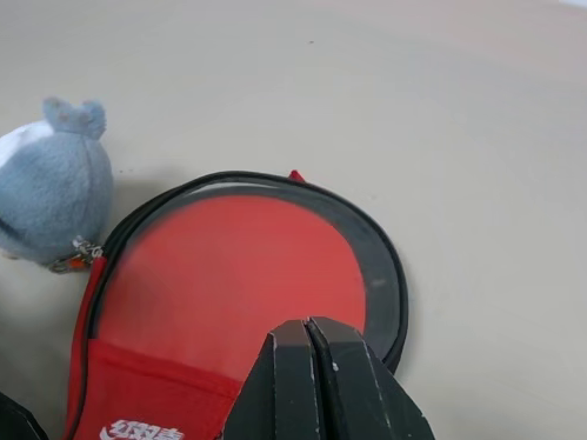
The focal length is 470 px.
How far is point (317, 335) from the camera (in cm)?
8.2
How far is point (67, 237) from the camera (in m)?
0.253
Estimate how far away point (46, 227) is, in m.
0.245
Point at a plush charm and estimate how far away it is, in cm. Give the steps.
Location: (44, 182)
Opposite edges: (35, 122), (53, 262)
Size in the image = sqrt((53 - 35)^2 + (262 - 122)^2) = 141 px
True size ≈ 7.6 cm
Depth = focal length * true size / size in the image = 470 * 7.6 / 141 = 25.3 cm
